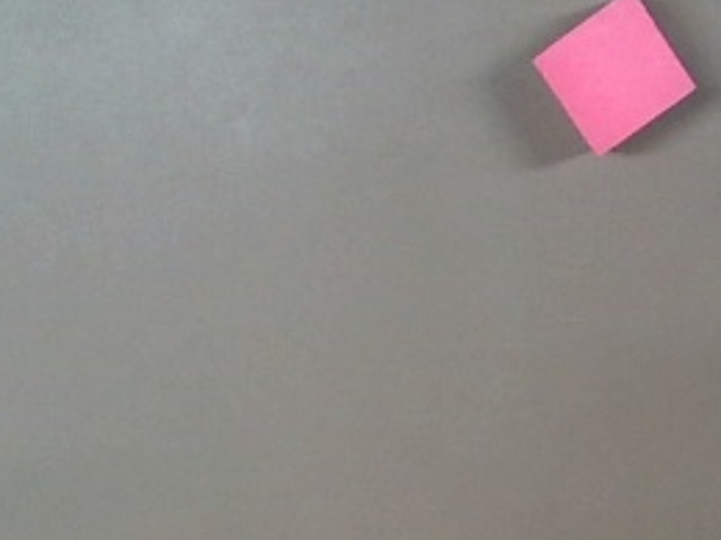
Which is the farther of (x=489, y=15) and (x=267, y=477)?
(x=267, y=477)

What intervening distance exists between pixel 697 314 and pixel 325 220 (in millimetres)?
220

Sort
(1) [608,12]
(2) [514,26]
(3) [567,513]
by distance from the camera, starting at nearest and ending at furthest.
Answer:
(1) [608,12]
(2) [514,26]
(3) [567,513]

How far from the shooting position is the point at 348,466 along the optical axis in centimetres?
65.2

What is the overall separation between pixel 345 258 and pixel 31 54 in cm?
21.1

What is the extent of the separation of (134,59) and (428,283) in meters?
0.21

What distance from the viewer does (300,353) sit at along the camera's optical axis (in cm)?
64.5

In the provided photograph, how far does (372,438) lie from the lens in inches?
25.44

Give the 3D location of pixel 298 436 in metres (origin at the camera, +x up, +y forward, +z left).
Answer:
(-0.101, 0.654, 0.037)

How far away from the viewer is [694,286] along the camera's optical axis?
59.8cm

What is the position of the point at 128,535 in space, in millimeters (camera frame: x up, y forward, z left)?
(-167, 684, 144)

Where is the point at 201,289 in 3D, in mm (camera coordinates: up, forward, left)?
(-12, 649, 92)

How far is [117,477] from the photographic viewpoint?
679mm

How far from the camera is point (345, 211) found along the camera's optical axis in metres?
0.63

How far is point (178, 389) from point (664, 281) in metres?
0.30

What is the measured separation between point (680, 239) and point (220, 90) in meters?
0.27

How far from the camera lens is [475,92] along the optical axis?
0.60 meters

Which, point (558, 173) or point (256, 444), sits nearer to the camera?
point (558, 173)

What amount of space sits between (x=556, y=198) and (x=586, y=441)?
146 millimetres

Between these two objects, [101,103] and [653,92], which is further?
[101,103]

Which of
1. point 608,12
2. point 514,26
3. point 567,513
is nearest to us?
point 608,12

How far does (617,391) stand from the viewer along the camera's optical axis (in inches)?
24.25

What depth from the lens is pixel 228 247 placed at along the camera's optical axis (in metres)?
0.64
